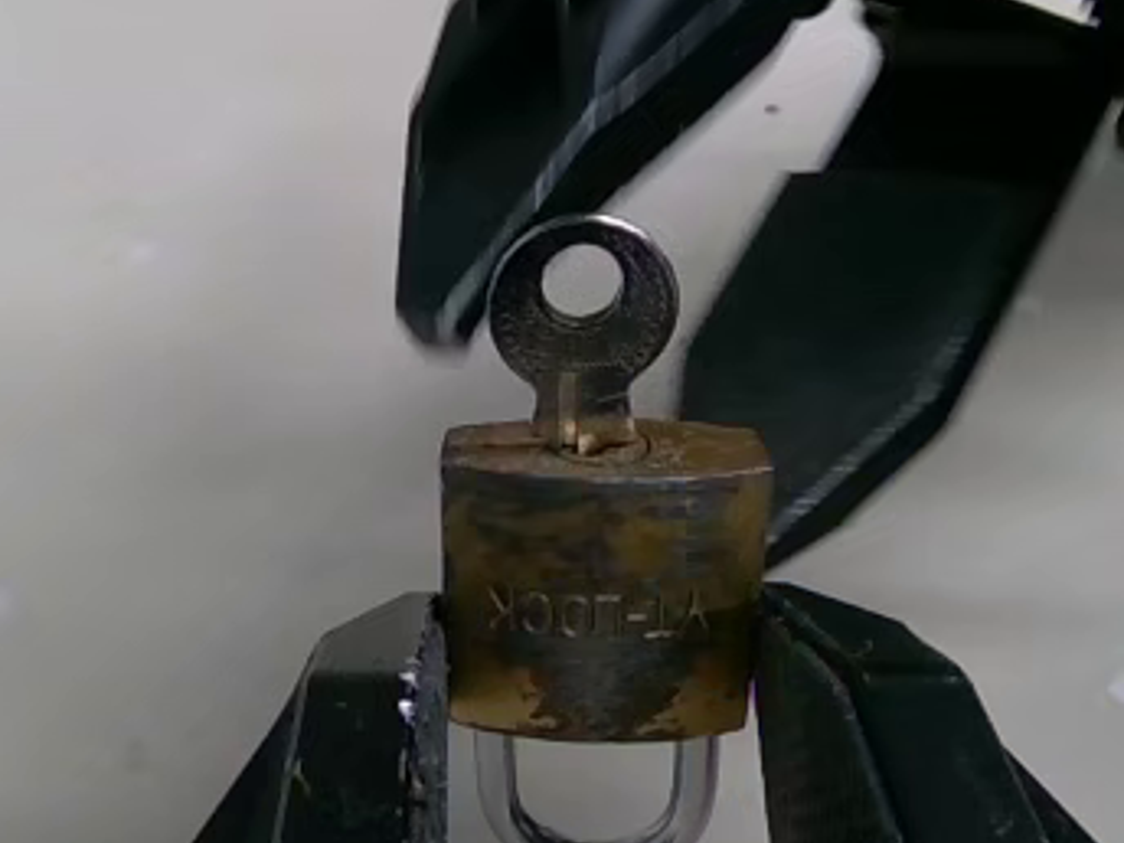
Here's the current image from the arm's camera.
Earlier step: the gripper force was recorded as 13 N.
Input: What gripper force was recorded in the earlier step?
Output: The recorded gripper force was 13 N.
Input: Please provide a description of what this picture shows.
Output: Dark gripper jaws hold an upside-down, tarnished padlock with a key inserted in it, while another pair of dark jaws is positioned around the key against a pale background.
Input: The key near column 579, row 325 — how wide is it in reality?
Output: 1.3 centimetres.
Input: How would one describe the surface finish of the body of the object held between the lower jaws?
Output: Worn, with dark, blotchy tarnish
